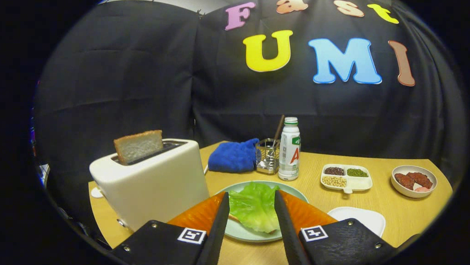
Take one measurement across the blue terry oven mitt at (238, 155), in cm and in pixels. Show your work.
Actual span ≈ 17.1 cm
Edge pixels: (209, 155), (256, 155)
Span in pixels = 256 - 209 = 47 px
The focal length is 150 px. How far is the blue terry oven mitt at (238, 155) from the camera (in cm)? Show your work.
Distance = focal length · actual span / span in pixels = 150 · 17.1 / 47 = 54.6 cm
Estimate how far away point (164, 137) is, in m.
0.890
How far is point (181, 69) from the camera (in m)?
0.903
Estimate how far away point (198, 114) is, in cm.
105.1
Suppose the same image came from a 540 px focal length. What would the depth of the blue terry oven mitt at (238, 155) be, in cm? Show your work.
Distance = focal length · actual span / span in pixels = 540 · 17.1 / 47 = 196.5 cm
